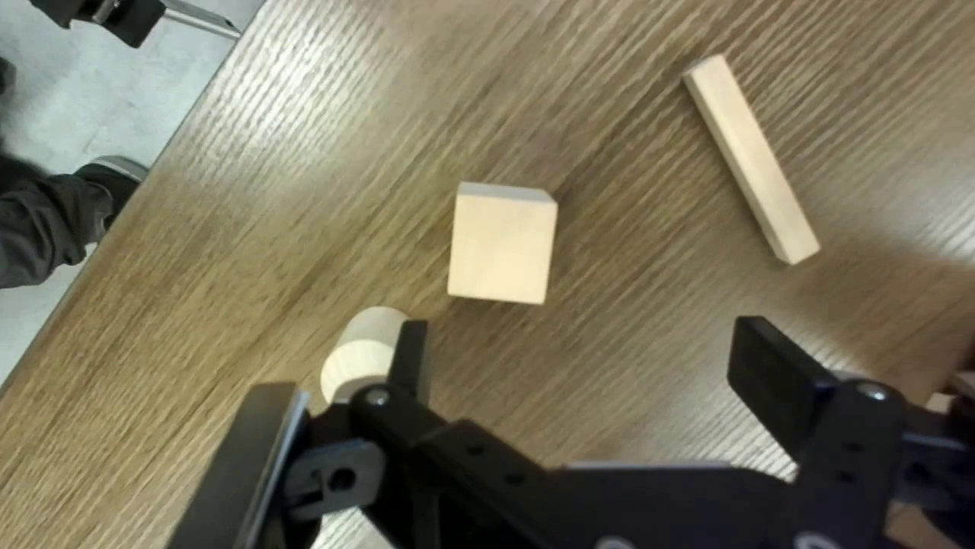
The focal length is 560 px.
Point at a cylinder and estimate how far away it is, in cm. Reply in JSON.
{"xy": [362, 355], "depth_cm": 17.6}
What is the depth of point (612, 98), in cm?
18.0
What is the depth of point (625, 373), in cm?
20.9
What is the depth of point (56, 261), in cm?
74.4
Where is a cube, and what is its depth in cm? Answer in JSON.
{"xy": [503, 248], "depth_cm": 16.5}
